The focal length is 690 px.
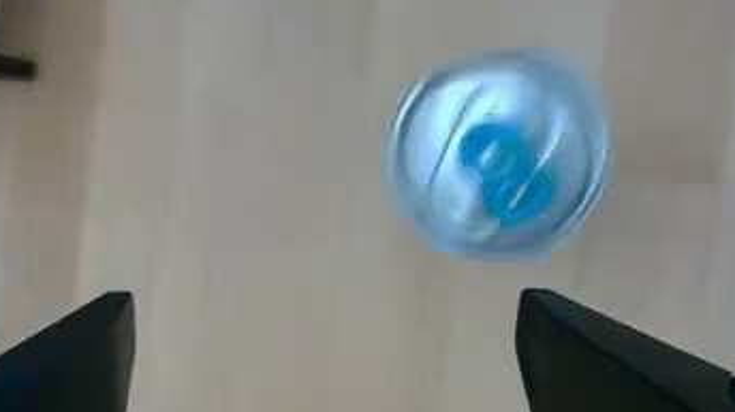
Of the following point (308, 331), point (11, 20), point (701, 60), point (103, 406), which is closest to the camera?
point (103, 406)

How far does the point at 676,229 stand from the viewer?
0.965 ft

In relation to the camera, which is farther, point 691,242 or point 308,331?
point 308,331

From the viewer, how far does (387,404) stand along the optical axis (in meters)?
0.316

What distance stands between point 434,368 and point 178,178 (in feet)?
0.488

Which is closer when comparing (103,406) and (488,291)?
(103,406)

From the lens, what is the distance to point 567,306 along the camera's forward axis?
0.347 ft

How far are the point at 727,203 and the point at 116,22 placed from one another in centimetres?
28.2

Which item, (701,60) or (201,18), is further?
(201,18)

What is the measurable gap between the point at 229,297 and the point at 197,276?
0.063 feet

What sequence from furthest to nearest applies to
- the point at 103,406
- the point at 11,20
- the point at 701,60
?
the point at 11,20 > the point at 701,60 > the point at 103,406

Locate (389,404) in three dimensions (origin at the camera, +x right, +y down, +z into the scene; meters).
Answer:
(0.009, 0.089, 0.316)

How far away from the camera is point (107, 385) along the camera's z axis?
0.285ft

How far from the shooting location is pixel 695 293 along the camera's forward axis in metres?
0.294

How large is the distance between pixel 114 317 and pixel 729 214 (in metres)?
0.264

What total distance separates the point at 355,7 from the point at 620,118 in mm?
120

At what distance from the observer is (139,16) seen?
1.090ft

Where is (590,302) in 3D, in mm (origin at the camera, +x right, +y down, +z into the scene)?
(89, 39, 300)

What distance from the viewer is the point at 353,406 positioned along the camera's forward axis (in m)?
0.319

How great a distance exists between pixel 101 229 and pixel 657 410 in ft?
1.016

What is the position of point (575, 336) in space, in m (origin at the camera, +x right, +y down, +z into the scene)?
(0.025, 0.016, 0.092)

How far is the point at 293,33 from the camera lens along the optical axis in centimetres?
31.9

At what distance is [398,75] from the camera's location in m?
0.311
